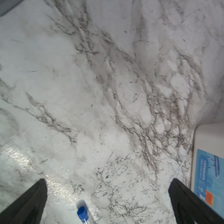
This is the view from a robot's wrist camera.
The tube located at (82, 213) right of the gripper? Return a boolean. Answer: false
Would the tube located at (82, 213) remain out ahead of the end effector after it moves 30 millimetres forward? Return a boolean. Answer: true
